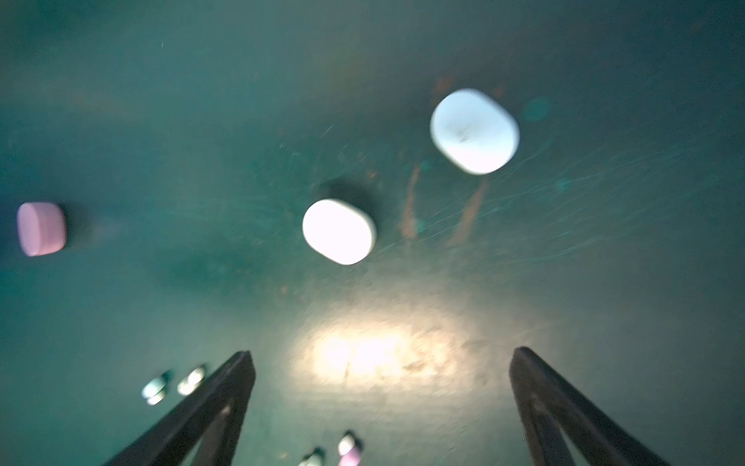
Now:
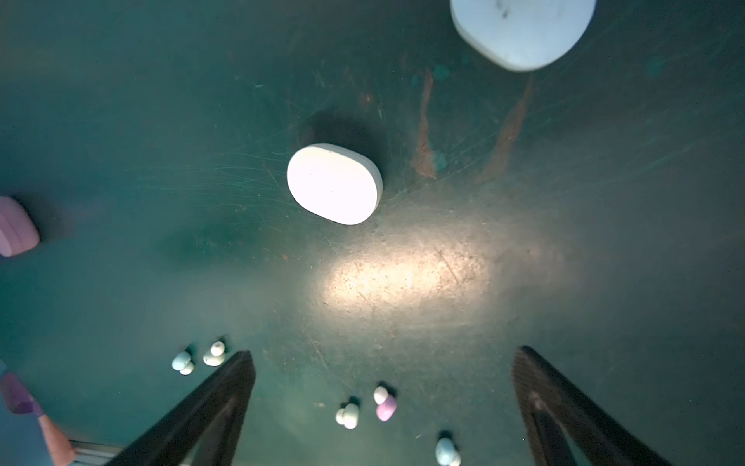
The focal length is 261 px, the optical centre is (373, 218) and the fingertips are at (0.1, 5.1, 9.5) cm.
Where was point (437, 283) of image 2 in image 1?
[410, 330]
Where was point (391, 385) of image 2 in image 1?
[358, 435]
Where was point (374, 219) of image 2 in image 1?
[365, 265]
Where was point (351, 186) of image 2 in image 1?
[351, 234]
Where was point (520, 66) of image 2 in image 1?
[473, 171]
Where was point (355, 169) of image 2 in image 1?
[357, 222]
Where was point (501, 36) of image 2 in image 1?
[460, 151]
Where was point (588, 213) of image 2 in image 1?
[526, 281]
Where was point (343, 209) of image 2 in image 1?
[342, 251]
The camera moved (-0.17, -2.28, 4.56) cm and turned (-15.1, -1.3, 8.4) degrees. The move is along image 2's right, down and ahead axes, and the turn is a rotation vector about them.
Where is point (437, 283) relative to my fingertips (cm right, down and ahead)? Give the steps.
Match in image 1: (410, 330)
Lens distortion: small, but non-square pixels can throw off triangulation
Estimated depth ≈ 19.0 cm
Right of the camera ≈ 4.7 cm
Down from the camera ≈ 4.4 cm
From the fingertips = (right, down, depth) − fingertips = (4.7, 4.4, 19.0) − (0.1, 5.1, 9.5) = (4.6, -0.7, 9.5) cm
Between the fingers? no
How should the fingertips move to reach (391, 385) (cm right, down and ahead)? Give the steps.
Match in image 1: (358, 435)
Lens distortion: small
Corrected for the turn = (358, 435) rotated by (15.1, 1.3, -8.4) degrees = (388, 337)
Parallax in y = 337 − 385 = -48 px
Pixels from centre = 337 − 218 = 119 px
Depth = (focal length × move down − pixels from centre × move ahead) / parallax = (261 × (-2.28) − 119 × 4.56) / (-48) = (-595.08 − 542.64) / (-48) = -1137.72 / (-48) = 23.7 cm
Right of the camera ≈ 1.7 cm
Down from the camera ≈ 14.0 cm
From the fingertips = (right, down, depth) − fingertips = (1.7, 14.0, 23.7) − (0.1, 5.1, 9.5) = (1.6, 8.9, 14.2) cm
Between the fingers? no
